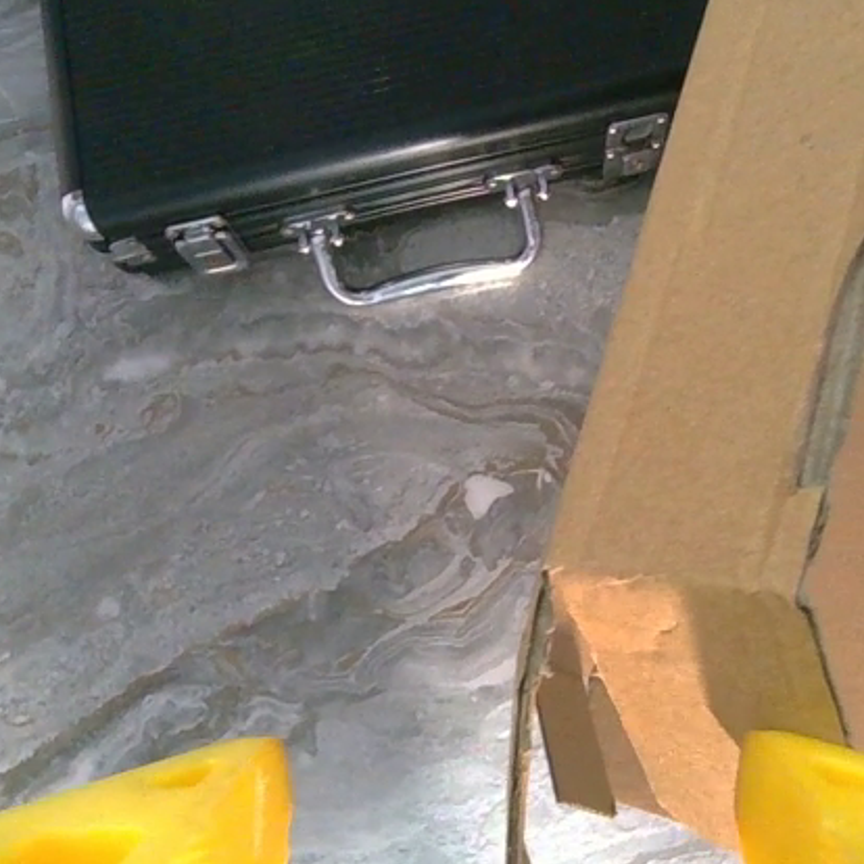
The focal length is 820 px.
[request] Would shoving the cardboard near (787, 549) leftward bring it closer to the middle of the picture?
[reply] Yes
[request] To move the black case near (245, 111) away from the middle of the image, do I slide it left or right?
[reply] Left
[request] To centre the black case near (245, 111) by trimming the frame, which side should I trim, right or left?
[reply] Right
